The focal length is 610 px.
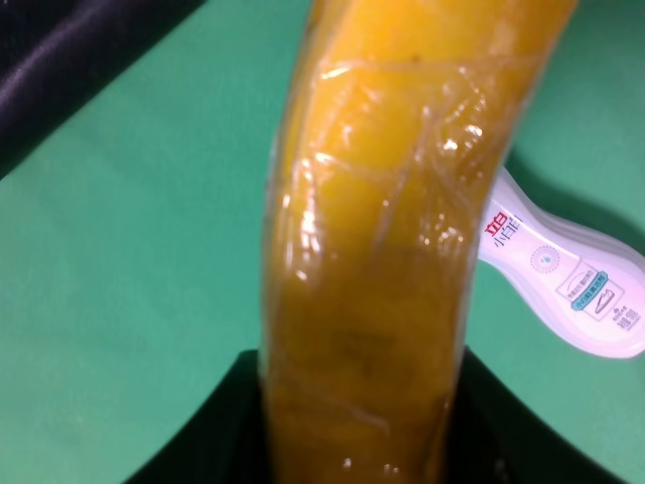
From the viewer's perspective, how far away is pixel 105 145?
0.269 m

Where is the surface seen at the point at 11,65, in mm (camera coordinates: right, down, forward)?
(-117, -67, 228)

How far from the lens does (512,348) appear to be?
0.295 meters

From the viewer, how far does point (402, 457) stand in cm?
8.8

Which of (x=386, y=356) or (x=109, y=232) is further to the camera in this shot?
(x=109, y=232)

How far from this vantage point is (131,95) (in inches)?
10.37

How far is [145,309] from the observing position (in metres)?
0.289

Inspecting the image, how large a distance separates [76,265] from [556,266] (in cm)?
21.2

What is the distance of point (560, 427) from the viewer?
30.6 cm

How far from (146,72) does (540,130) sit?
17.2 centimetres

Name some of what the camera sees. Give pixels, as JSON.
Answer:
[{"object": "banana", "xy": [382, 231]}]

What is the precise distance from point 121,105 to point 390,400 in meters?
0.218

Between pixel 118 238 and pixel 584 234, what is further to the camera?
pixel 118 238

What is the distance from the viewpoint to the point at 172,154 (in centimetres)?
27.0

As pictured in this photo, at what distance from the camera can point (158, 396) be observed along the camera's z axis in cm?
30.1

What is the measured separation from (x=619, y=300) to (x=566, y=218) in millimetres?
44

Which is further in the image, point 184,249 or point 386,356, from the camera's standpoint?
point 184,249

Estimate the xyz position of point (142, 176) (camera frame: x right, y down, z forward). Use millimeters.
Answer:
(-82, -31, 273)
